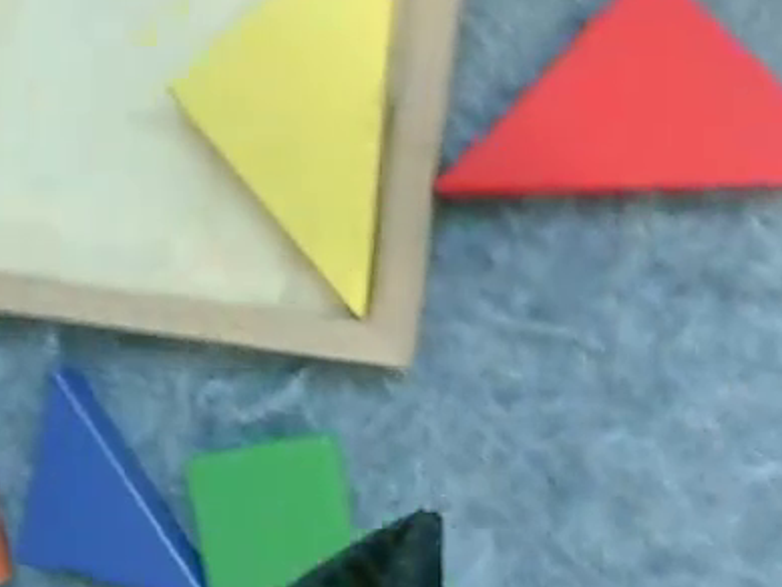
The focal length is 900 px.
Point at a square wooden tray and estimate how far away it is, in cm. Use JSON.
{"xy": [65, 198], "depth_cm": 21.4}
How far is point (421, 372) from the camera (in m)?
0.213
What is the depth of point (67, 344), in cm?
21.8
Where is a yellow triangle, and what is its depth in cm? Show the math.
Pixel: (288, 87)
Edges: (176, 84), (384, 102)
Apparent size = √((384 − 176)² + (102 − 84)²) = 209 px
Physical size ≈ 4.7 cm
Depth = focal length × physical size ÷ apparent size = 900 × 4.7 ÷ 209 = 20.2 cm
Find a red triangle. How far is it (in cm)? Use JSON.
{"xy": [654, 105], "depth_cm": 19.9}
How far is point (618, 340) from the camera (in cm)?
21.0
